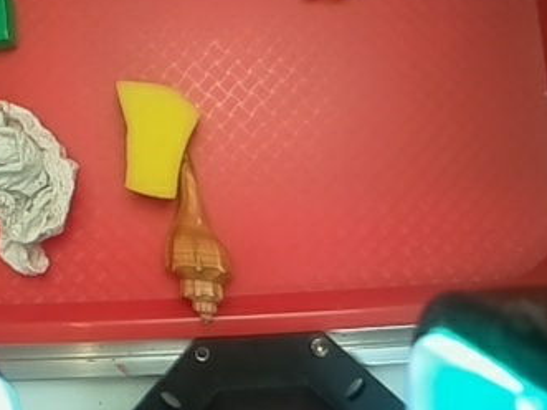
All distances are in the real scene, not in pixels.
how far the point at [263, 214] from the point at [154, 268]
6.8 centimetres

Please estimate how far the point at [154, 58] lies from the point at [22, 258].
13.2 centimetres

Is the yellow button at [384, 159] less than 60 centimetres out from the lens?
This photo doesn't show any yellow button.

